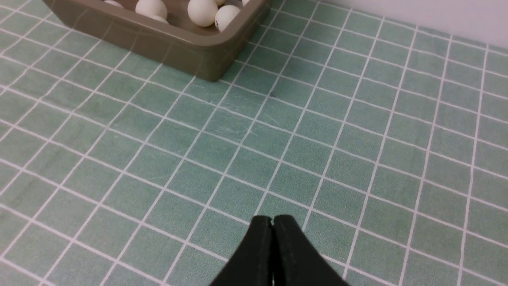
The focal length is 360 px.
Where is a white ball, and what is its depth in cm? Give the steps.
Location: (201, 19)
Opposite edges: (187, 13), (215, 13)
Span in the image = 215 - 187 = 28 px
Actual span: about 3.5 cm
Distance = focal length * actual span / span in the image = 360 * 3.5 / 28 = 45.0 cm
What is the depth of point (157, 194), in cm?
35.5
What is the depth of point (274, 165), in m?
0.378
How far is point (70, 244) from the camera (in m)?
0.327
